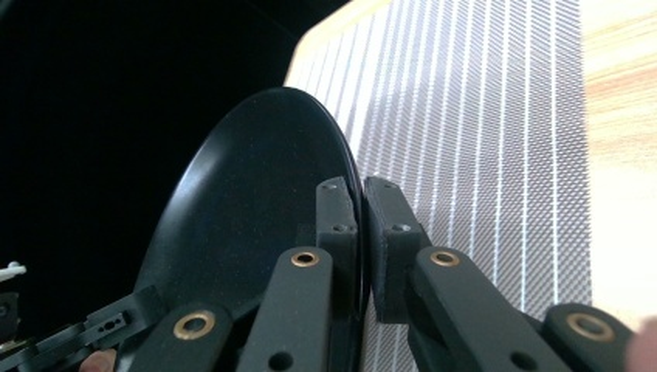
Along the viewing direction, how far away is the surface at column 656, row 211?
Options: 22.4 cm | 12.9 cm | 39.1 cm | 7.4 cm
Answer: 12.9 cm
What's the camera depth reading for the mat @ column 496, row 155?
Options: 10.2 cm | 33.7 cm | 18.5 cm
Answer: 18.5 cm
Is distance camera to the surface at column 56, row 166 smaller than 43 cm?
Options: No | Yes
Answer: No
